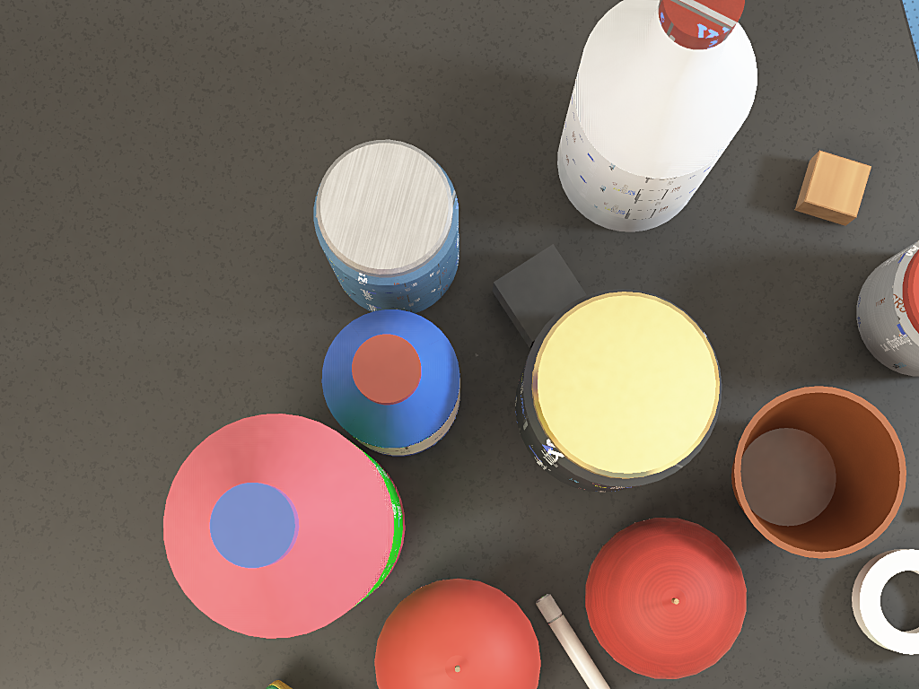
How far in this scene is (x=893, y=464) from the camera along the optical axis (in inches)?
34.18

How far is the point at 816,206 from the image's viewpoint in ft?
3.091

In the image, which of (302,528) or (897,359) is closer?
(302,528)

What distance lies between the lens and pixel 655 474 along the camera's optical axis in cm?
81.9

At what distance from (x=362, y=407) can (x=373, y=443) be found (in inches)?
1.03

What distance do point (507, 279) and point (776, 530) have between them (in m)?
0.184

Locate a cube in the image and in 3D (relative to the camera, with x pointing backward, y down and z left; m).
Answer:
(537,292), at (-0.925, -0.027, -0.039)

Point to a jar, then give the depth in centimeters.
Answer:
[617, 391], 80.6 centimeters

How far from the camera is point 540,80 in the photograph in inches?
38.31

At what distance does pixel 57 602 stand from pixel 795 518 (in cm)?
38.4

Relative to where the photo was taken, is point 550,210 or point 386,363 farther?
point 550,210

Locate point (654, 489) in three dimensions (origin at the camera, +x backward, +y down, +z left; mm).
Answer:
(-951, 75, -102)

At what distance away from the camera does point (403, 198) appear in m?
0.816

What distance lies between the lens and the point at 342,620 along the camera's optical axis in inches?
37.20

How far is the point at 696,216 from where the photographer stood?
96.6cm

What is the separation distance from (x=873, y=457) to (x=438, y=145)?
27.8 centimetres

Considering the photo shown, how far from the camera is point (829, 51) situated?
0.974m

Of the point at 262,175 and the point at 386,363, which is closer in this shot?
the point at 386,363

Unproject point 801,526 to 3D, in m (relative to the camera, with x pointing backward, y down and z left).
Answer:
(-0.939, 0.093, -0.176)
